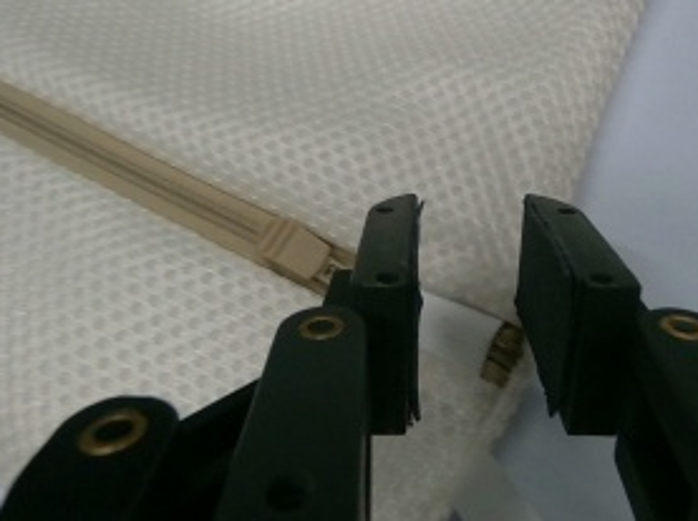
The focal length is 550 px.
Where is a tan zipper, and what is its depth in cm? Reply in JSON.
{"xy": [265, 237], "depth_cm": 12.2}
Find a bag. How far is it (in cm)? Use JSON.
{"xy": [255, 74], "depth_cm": 15.9}
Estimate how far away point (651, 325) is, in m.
0.069
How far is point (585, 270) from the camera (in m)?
0.075
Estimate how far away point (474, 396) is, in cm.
10.5
